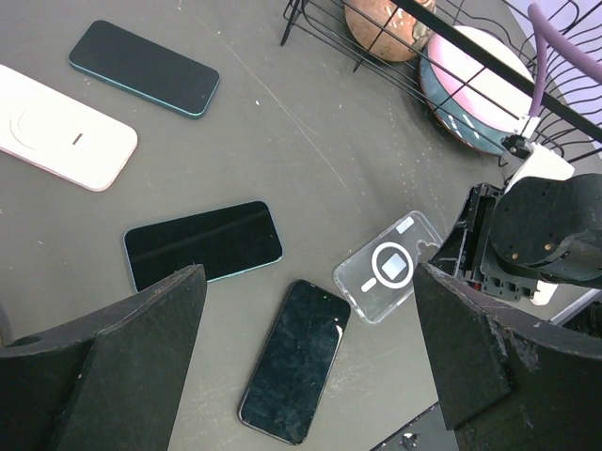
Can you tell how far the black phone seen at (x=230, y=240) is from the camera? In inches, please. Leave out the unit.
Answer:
14.8
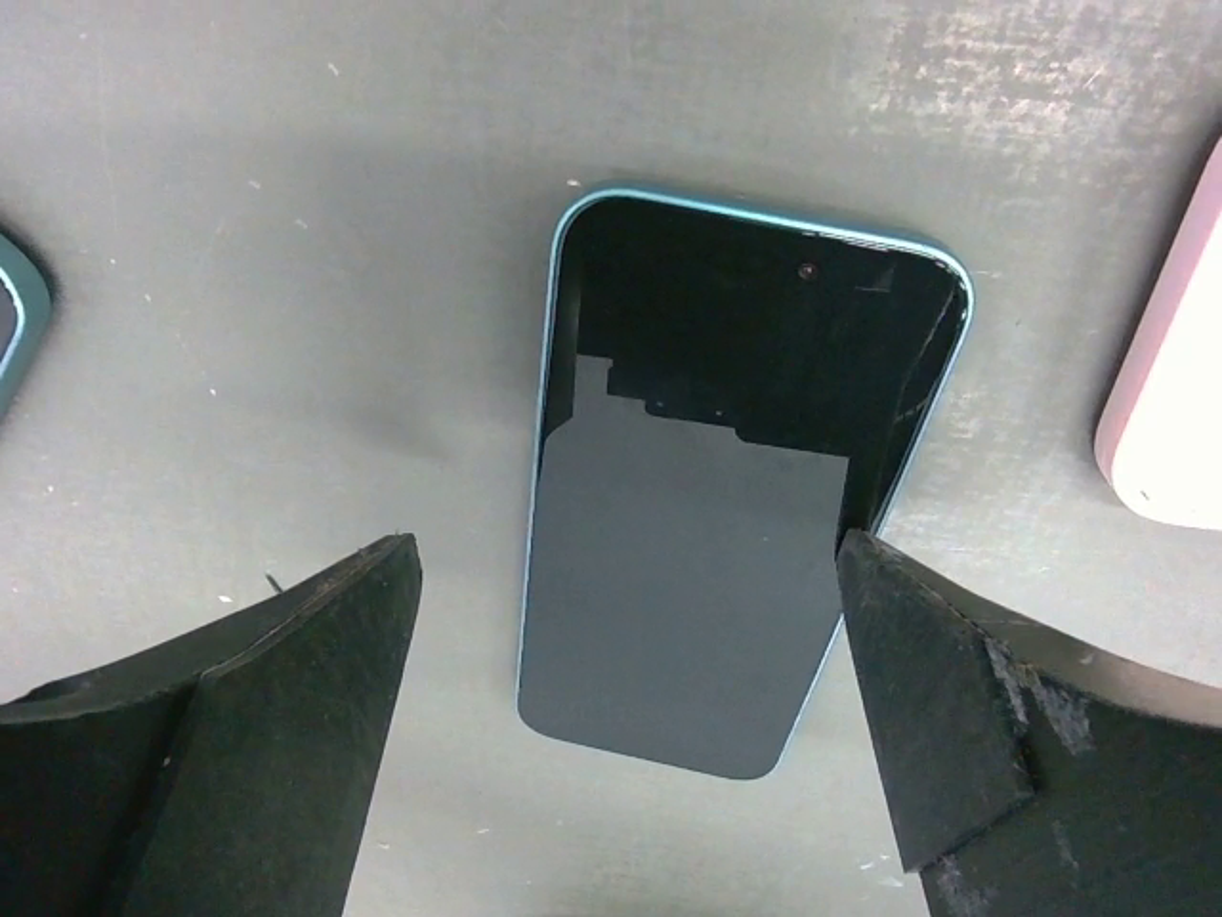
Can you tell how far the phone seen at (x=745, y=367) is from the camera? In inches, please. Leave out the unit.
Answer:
5.4
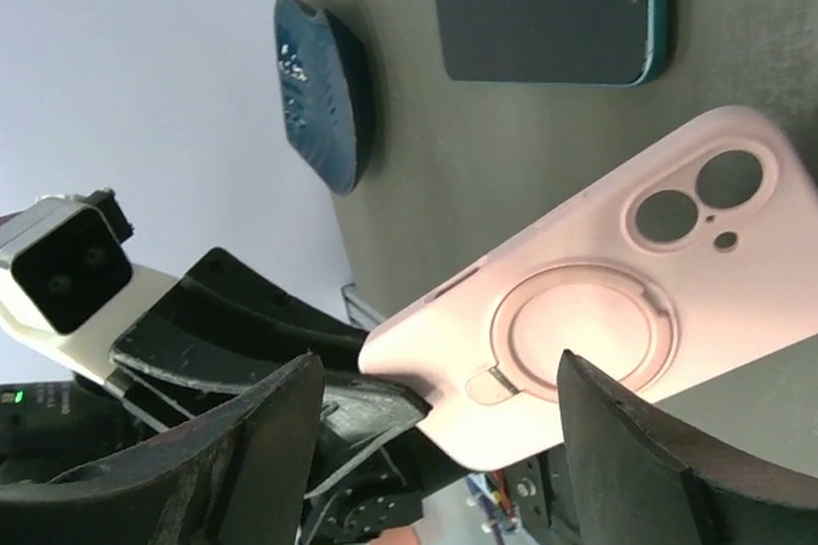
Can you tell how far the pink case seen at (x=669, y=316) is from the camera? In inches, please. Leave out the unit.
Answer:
6.3
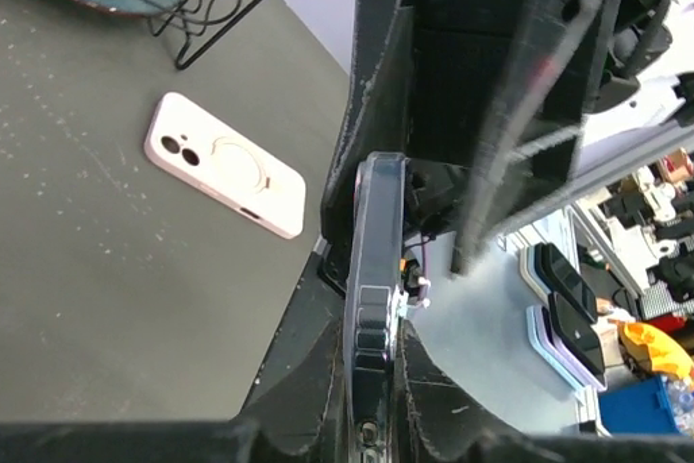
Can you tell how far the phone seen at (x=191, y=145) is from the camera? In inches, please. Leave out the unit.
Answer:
16.5
